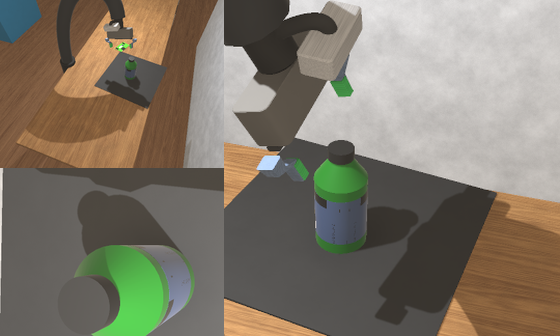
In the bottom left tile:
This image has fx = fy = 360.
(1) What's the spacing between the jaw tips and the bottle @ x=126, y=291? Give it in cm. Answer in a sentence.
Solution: Right now, the bottle @ x=126, y=291 is 8.6 cm from the gripper tips.
